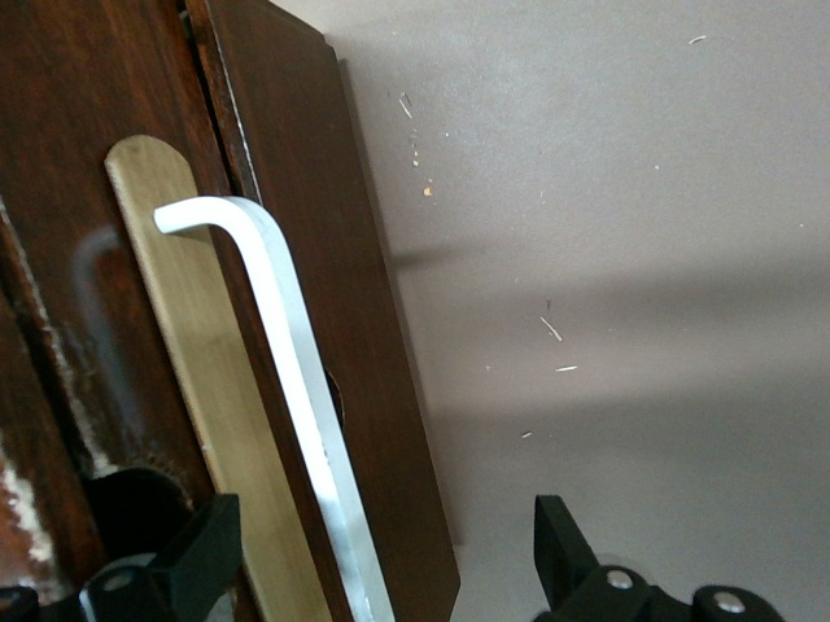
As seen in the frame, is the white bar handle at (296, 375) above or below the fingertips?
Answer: In the frame, the white bar handle at (296, 375) is above the fingertips.
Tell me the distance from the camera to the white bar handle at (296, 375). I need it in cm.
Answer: Somewhere near 13.1 cm.
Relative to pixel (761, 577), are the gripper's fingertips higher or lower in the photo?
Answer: The gripper's fingertips are higher in the photo.
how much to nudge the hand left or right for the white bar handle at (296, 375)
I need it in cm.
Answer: Probably 2.2 cm left.
